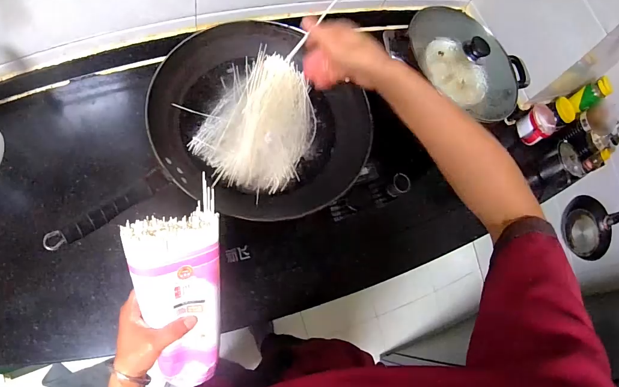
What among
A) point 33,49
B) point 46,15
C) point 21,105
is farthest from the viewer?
point 21,105

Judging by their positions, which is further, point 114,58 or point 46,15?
point 114,58

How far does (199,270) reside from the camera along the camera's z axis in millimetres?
355

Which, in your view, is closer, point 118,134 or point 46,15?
point 46,15

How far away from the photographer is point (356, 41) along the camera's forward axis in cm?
38.1

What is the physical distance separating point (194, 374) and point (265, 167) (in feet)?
1.08

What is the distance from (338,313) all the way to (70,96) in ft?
4.02

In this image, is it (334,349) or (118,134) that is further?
(118,134)

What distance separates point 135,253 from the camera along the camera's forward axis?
12.28 inches

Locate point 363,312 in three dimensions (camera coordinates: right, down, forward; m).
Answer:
(0.227, 0.477, 1.429)

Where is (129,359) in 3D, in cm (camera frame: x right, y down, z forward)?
(-18.7, 18.8, 34.1)

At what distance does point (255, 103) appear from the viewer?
615 mm

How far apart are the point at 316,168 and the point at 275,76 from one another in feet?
0.61

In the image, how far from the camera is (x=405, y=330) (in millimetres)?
1415

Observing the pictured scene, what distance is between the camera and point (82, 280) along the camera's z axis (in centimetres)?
54.5

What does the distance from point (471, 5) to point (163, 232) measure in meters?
0.99

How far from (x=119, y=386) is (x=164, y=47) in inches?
24.85

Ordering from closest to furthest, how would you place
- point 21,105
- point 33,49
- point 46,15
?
point 46,15
point 33,49
point 21,105

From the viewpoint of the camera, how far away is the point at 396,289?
4.743 feet

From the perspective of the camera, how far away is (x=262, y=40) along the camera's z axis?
0.62 metres

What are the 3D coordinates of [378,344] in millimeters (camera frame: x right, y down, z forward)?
(298, 607, 1398)

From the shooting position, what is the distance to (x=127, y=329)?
1.141ft

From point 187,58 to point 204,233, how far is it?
35.7 cm
